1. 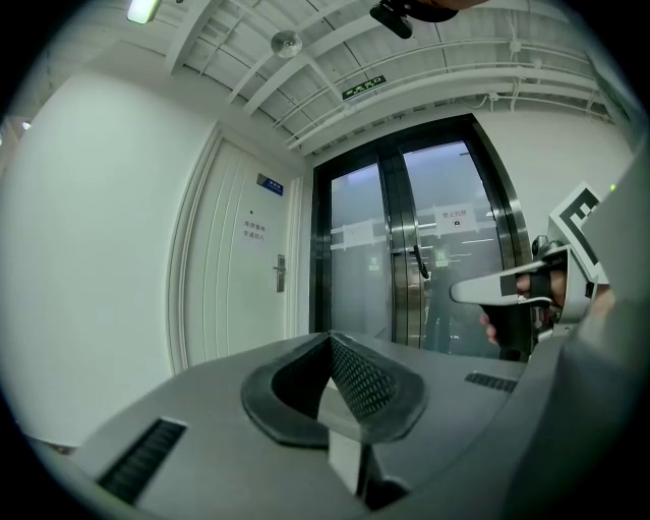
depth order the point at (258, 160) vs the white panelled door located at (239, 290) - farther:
the point at (258, 160)
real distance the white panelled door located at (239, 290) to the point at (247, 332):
329mm
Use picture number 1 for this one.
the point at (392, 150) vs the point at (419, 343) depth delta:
315mm
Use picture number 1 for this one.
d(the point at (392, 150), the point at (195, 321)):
2236mm
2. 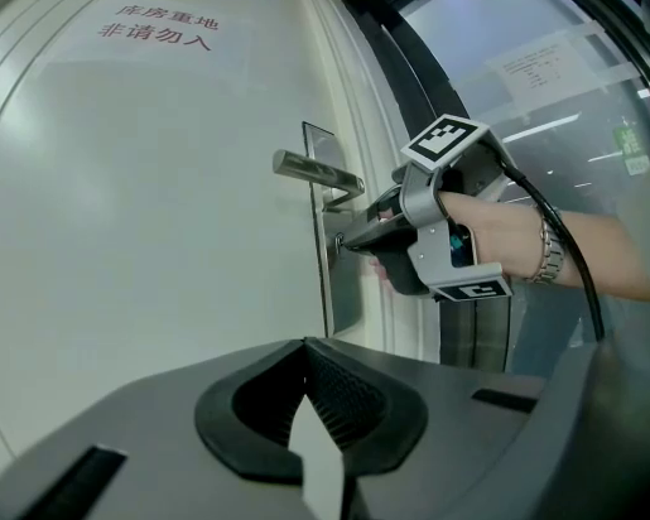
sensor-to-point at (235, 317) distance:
179mm
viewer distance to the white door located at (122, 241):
113mm
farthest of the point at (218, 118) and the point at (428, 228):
the point at (218, 118)
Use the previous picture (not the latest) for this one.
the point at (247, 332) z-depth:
1044mm
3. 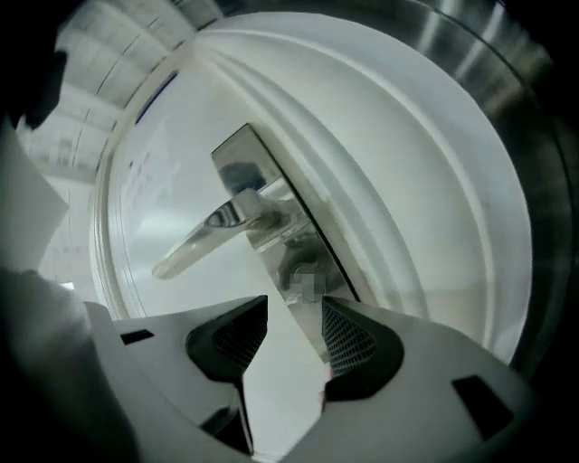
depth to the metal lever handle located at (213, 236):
82mm
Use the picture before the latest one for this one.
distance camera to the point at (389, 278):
206mm
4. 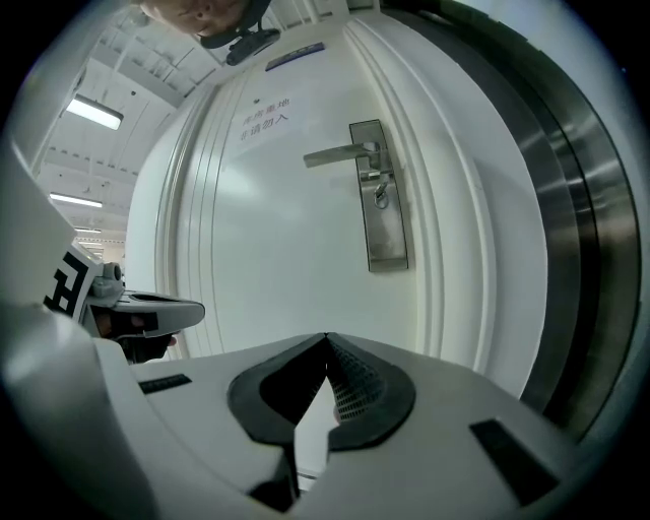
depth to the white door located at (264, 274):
335mm
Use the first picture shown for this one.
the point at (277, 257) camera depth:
1347mm
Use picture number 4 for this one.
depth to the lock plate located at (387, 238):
254mm
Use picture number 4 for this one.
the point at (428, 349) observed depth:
206mm
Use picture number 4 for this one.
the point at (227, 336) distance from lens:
374mm
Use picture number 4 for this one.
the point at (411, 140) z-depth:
217mm
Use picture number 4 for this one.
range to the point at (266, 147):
353mm
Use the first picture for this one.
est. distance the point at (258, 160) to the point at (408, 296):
1775mm
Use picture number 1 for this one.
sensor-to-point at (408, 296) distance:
1116mm
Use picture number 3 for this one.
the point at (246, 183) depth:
143mm
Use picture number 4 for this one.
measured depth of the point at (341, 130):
291mm
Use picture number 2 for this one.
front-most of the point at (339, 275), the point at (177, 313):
the point at (177, 313)
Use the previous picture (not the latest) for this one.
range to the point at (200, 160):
169mm
